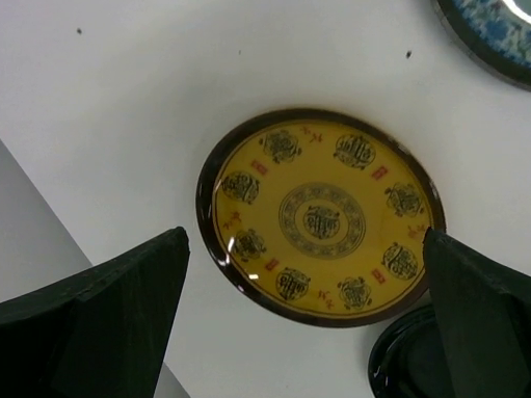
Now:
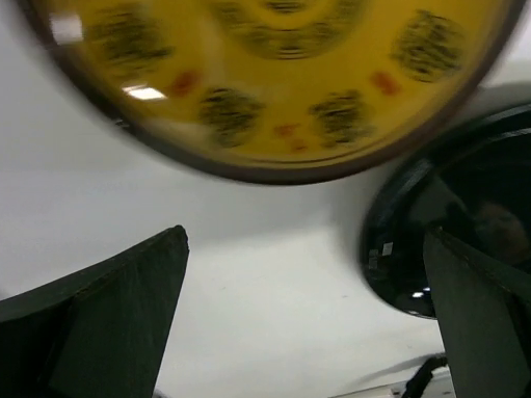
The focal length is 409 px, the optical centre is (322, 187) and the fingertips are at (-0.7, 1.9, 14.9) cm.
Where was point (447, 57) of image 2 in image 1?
[411, 267]
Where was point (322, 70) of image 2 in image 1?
[342, 265]
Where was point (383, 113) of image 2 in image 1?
[378, 292]
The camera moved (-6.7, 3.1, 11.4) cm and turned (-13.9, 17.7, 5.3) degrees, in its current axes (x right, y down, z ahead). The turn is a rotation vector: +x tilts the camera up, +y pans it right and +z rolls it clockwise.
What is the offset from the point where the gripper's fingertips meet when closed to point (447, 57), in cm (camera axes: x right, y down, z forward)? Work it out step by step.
Match in image 1: (411, 267)
Lens distortion: small
Corrected for the turn = (411, 267) rotated by (13.9, -17.7, -5.3) degrees = (285, 163)
Disparity in x = 285 - 447 = -162 px
Pixels from centre = 285 - 322 = -37 px
Depth = (focal length × move right - pixels from centre × move ahead) / disparity = (409 × (-6.7) - (-37) × 11.4) / (-162) = (-2740.3 - (-421.8)) / (-162) = -2318.5 / (-162) = 14.3 cm
Right of the camera = (x - centre x) × depth / focal length = (447 - 322) × 14.3 / 409 = 4.4 cm
Down from the camera = (y - centre y) × depth / focal length = (57 - 187) × 14.3 / 409 = -4.5 cm
Offset = (right, down, depth) - fingertips = (4.4, -4.5, 14.3) - (-0.7, 1.9, 14.9) = (5.1, -6.4, -0.6) cm
Between the fingers? no
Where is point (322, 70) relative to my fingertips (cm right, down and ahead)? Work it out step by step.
Match in image 1: (342, 265)
Lens distortion: small
Corrected for the turn = (342, 265) rotated by (13.9, -17.7, -5.3) degrees = (216, 169)
Disparity in x = 216 - 322 = -106 px
Pixels from centre = 216 - 322 = -106 px
Depth = (focal length × move right - pixels from centre × move ahead) / disparity = (409 × (-6.7) - (-106) × 11.4) / (-106) = (-2740.3 - (-1208.4)) / (-106) = -1531.9 / (-106) = 14.5 cm
Right of the camera = (x - centre x) × depth / focal length = (322 - 322) × 14.5 / 409 = 0.0 cm
Down from the camera = (y - centre y) × depth / focal length = (70 - 187) × 14.5 / 409 = -4.1 cm
Offset = (right, down, depth) - fingertips = (0.0, -4.1, 14.5) - (-0.7, 1.9, 14.9) = (0.7, -6.0, -0.4) cm
Between the fingers? no
